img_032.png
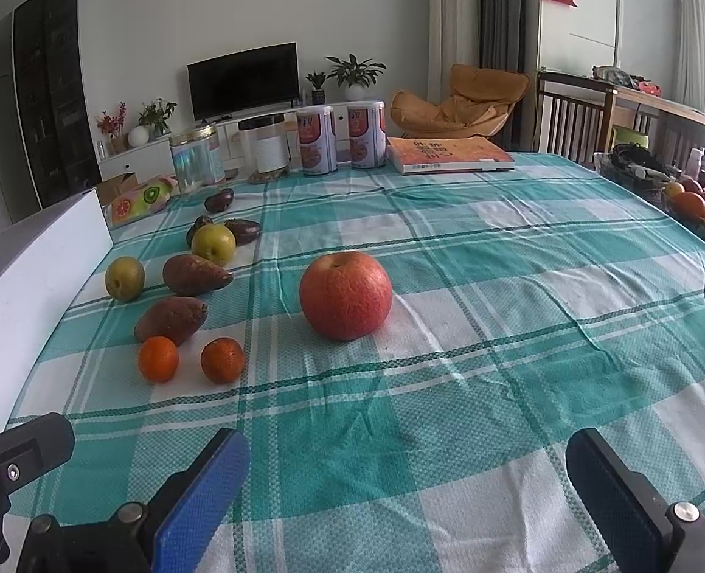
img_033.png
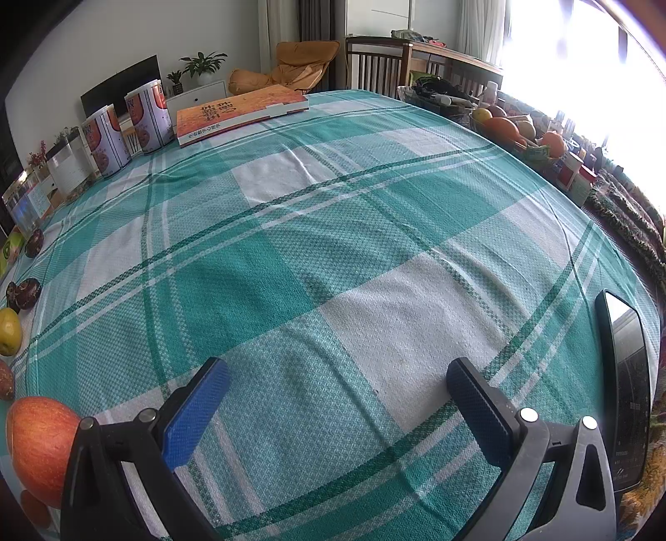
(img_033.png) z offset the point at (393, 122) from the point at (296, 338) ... 176 mm
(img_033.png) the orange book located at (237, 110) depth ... 294 mm
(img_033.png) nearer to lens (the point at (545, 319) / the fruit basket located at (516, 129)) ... The point at (545, 319)
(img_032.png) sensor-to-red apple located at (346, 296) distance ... 252 mm
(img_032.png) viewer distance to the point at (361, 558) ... 143 mm
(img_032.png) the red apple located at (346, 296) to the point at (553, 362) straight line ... 152 mm
